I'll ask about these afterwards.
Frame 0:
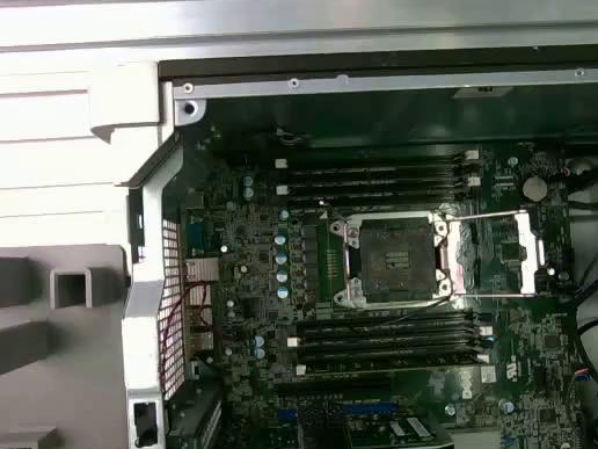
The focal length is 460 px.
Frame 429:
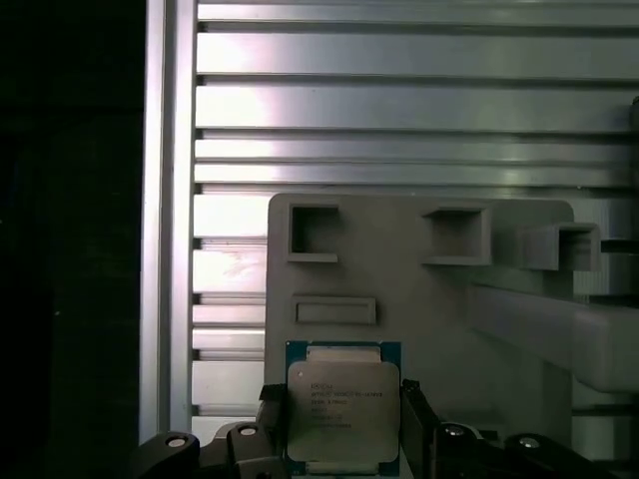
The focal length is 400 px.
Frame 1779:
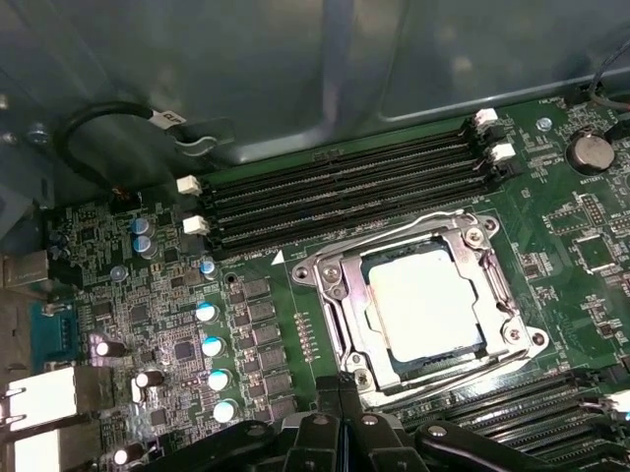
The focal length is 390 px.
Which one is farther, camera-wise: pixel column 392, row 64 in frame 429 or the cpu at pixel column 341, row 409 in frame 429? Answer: Pixel column 392, row 64 in frame 429 is more distant.
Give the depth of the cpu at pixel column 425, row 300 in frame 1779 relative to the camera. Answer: 170 mm or so.
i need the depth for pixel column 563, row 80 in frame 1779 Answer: 206 mm from the camera.
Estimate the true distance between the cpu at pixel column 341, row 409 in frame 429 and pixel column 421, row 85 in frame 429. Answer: Best guess: 237 mm.
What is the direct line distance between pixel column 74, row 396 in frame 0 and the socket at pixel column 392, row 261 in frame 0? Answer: roughly 277 mm
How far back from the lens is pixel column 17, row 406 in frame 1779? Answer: The camera is 134 mm from pixel column 17, row 406 in frame 1779.
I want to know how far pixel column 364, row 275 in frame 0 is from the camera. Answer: 360 mm or so.
